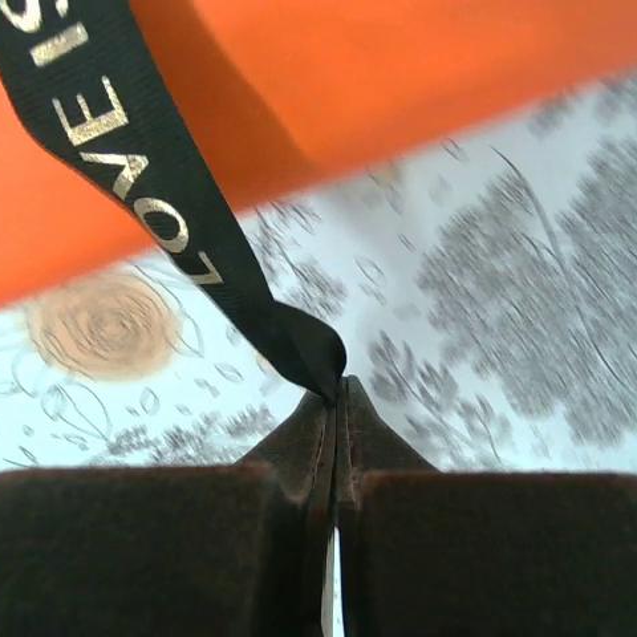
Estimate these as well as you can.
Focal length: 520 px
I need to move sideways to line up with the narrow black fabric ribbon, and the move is 4.1 cm to the left.
